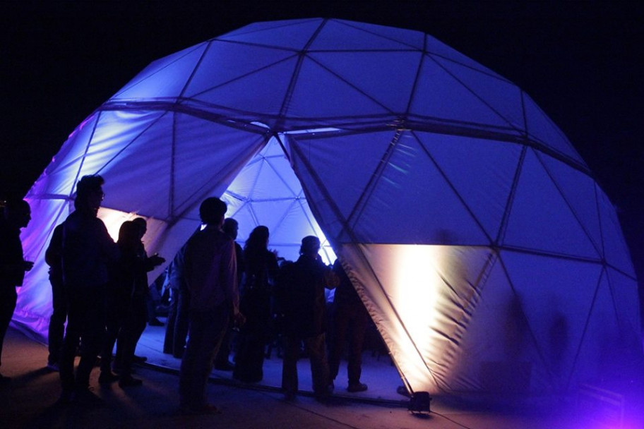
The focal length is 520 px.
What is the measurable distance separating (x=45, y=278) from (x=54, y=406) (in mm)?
3690

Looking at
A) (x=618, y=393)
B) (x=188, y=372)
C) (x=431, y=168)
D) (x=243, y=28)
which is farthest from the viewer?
(x=243, y=28)

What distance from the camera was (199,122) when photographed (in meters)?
8.23

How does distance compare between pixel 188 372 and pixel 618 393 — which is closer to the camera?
pixel 188 372

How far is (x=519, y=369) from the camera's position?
699 centimetres

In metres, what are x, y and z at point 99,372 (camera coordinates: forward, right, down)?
(6.61, -2.82, 2.00)

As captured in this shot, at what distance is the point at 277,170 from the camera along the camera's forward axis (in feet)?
46.8

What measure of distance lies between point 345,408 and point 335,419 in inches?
20.5

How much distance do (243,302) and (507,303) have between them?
11.7ft

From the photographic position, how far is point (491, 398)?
6.84 meters

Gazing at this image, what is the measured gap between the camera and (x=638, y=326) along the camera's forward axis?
9367mm

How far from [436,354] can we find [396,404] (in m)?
0.95

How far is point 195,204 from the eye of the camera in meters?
7.79

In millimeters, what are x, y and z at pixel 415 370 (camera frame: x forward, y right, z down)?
(6664, 1193, 1985)

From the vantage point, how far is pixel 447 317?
6.95m

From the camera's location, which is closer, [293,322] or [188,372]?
[188,372]

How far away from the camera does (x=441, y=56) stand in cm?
971

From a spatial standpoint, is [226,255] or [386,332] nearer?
[226,255]

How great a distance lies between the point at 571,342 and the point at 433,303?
2.31 metres

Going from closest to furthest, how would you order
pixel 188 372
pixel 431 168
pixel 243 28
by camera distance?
pixel 188 372 < pixel 431 168 < pixel 243 28

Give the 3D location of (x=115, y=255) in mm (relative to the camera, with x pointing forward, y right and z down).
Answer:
(5234, -2068, 407)

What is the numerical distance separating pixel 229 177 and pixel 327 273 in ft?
7.97

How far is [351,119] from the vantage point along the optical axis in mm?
7836
